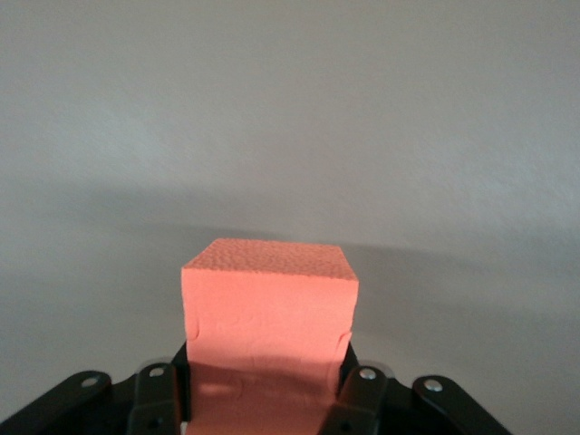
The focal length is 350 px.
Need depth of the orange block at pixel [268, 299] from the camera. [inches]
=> 4.4 in
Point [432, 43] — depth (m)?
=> 0.244 m
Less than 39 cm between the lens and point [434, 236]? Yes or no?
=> yes
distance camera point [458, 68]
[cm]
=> 24.3 cm
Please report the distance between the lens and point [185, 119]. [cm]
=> 27.1 cm
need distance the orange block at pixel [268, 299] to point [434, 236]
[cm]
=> 18.0 cm
